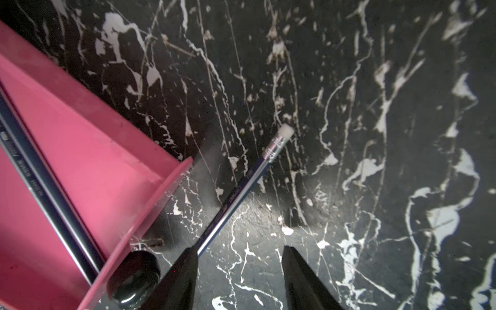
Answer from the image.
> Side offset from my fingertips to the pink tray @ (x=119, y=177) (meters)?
0.081 m to the left.
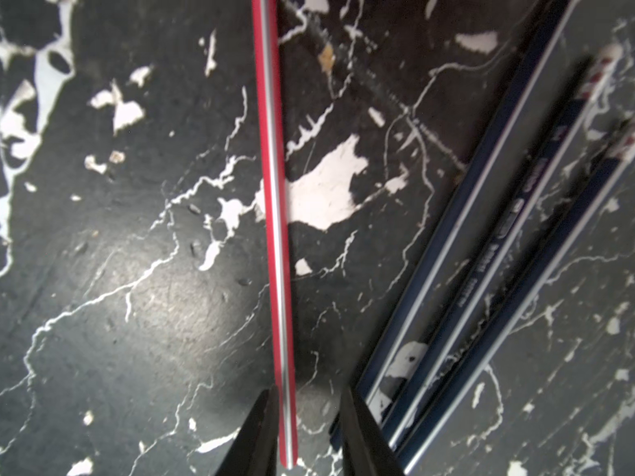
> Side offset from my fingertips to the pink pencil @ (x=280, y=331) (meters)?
0.012 m to the left.
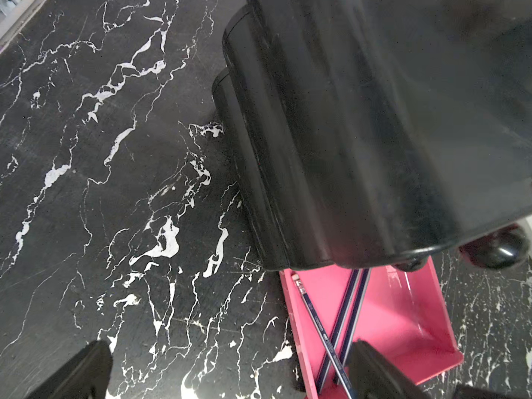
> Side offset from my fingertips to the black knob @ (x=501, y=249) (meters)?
0.152 m to the right.
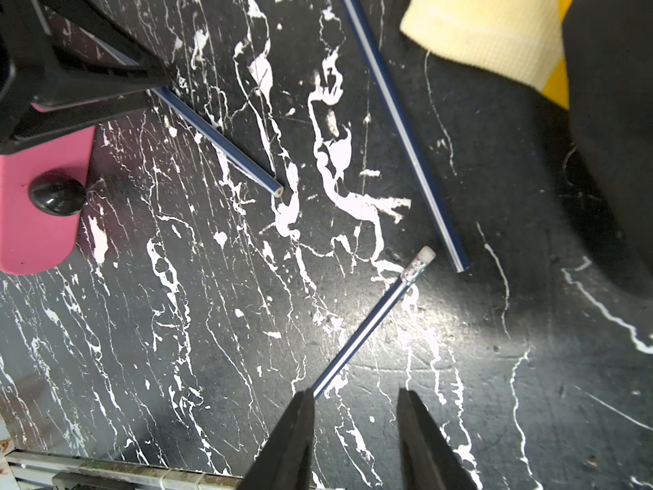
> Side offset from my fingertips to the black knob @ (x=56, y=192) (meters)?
0.220 m to the left.
